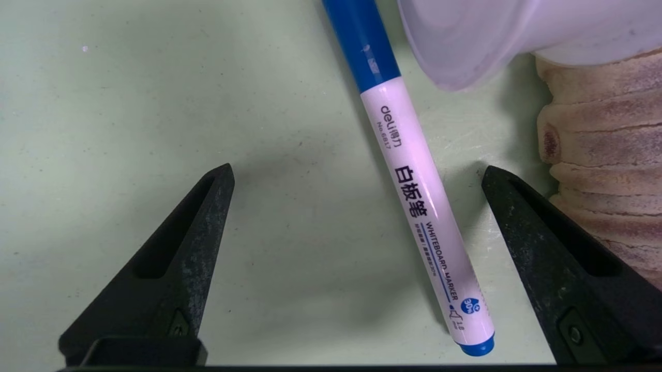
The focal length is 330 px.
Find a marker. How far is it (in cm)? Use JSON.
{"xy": [419, 191], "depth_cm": 11.5}
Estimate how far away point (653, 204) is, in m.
0.091
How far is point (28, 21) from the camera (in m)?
0.123
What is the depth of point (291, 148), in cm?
12.8
